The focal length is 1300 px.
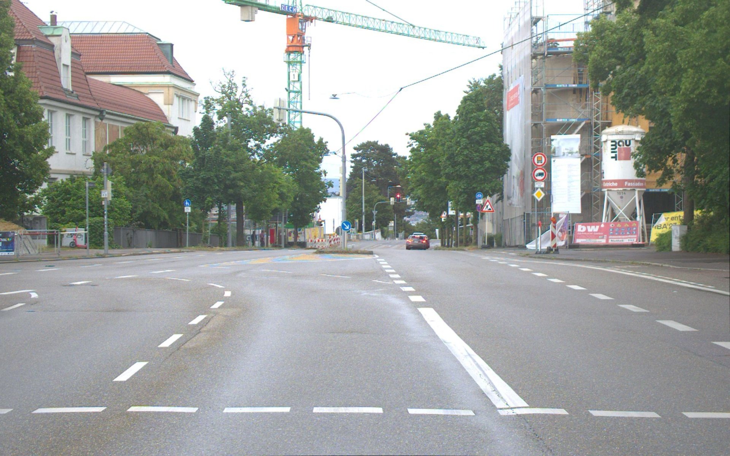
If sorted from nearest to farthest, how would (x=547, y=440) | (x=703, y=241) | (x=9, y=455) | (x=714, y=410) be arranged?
(x=9, y=455)
(x=547, y=440)
(x=714, y=410)
(x=703, y=241)

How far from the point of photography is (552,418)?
9.75m

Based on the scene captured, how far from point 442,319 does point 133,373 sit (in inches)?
279

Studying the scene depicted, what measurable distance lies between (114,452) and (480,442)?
2.39m

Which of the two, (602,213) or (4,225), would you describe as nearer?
(4,225)

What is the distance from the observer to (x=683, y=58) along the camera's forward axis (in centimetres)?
4014

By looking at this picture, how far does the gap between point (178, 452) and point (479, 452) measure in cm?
190

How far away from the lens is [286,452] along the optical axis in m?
8.11

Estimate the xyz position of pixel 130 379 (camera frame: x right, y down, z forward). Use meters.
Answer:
(-2.09, 1.40, 11.74)

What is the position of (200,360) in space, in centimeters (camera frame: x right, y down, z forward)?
(-164, 138, 1318)

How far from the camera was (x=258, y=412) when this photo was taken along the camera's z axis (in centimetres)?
993

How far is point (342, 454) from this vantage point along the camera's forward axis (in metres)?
8.10

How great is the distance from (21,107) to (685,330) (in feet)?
155

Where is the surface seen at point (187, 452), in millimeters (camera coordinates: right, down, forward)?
(-1091, 1418, 8119)

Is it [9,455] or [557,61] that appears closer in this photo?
[9,455]

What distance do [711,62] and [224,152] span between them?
4341cm

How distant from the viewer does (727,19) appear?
123ft

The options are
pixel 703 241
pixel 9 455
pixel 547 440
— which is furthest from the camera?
pixel 703 241

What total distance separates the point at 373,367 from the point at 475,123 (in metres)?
64.4

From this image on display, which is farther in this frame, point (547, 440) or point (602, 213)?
point (602, 213)

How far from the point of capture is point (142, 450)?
8.20 meters

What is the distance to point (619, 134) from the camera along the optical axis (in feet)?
233

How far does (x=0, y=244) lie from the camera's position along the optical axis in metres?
47.3
